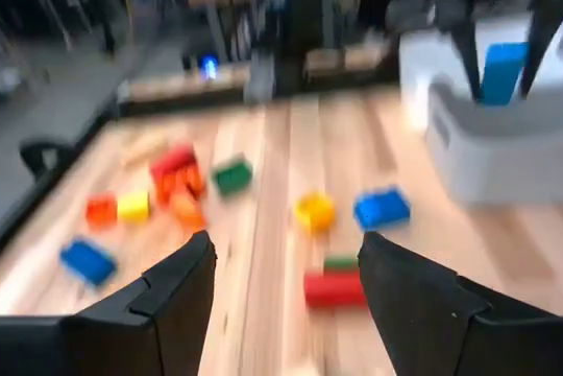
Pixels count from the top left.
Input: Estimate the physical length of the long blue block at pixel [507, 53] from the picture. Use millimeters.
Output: roughly 51mm
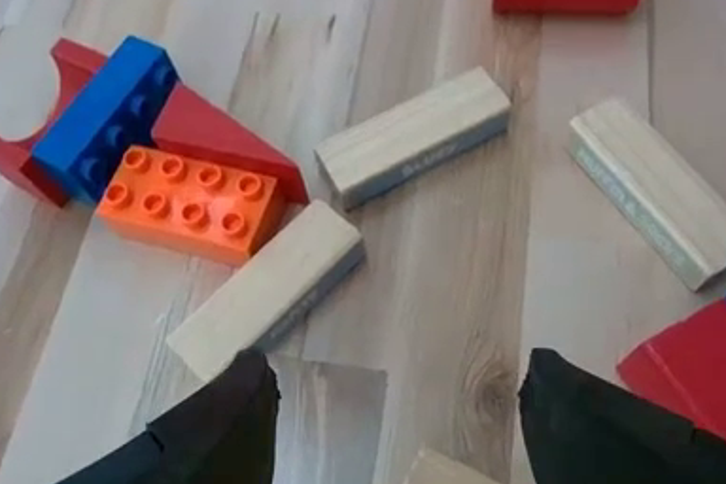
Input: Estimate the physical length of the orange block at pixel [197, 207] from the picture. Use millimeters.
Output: roughly 66mm
